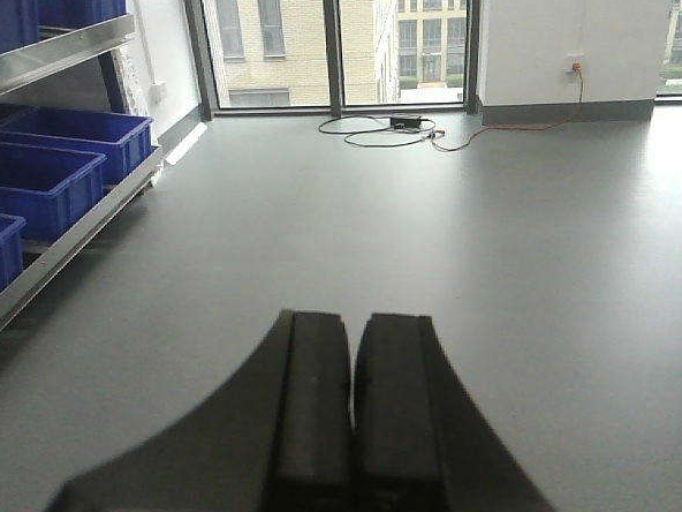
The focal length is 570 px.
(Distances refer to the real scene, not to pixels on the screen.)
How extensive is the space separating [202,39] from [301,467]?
3.681m

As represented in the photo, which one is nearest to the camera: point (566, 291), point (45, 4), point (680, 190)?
point (566, 291)

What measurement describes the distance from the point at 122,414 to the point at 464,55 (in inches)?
109.24

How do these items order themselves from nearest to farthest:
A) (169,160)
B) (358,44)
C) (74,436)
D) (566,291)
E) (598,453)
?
(598,453) < (74,436) < (566,291) < (169,160) < (358,44)

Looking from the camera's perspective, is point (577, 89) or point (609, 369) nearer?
point (609, 369)

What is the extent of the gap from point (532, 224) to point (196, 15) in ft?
7.823

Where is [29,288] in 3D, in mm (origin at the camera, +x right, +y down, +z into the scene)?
(-855, 89, 1592)

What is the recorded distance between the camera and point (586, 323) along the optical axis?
1.563m

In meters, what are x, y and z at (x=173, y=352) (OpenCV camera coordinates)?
(-0.456, 0.261, 1.582)

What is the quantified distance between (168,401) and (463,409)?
1.430 meters

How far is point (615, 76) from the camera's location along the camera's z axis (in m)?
3.023

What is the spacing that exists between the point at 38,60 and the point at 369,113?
6.674ft

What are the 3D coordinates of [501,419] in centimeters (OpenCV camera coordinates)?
(35.5, 35.9, 129.5)

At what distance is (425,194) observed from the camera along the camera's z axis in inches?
93.59

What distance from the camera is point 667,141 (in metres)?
2.723

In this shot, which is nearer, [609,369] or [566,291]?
[609,369]

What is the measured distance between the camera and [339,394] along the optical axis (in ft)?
0.329

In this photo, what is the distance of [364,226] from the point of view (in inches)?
84.80

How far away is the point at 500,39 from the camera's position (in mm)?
3016

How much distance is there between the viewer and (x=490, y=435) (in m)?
0.098

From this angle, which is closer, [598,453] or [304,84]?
[598,453]

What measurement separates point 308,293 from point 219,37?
91.37 inches

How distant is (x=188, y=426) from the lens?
8.6cm
